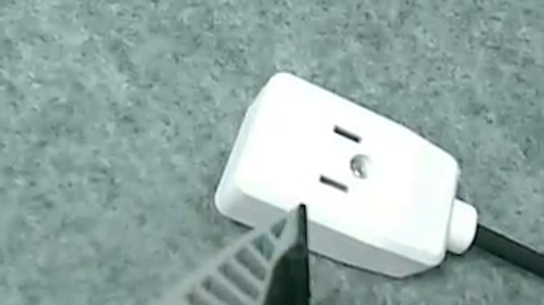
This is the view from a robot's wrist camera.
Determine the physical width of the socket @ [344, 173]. 3.3 centimetres
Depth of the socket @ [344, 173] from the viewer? 15.4 centimetres
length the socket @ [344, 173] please 5.7 centimetres
